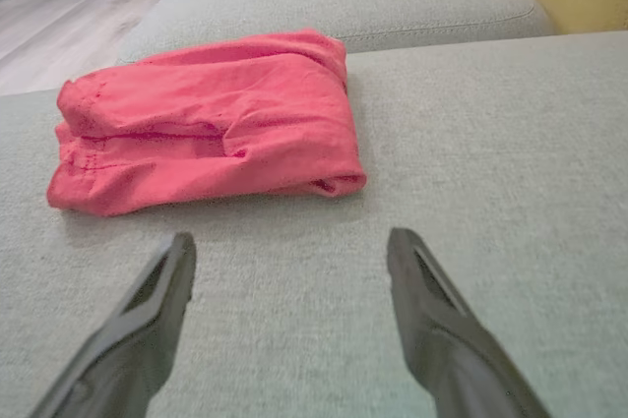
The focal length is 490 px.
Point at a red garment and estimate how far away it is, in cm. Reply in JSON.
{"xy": [217, 120], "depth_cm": 21.9}
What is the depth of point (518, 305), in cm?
17.2
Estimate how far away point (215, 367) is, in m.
0.169
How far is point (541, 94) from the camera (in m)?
0.286
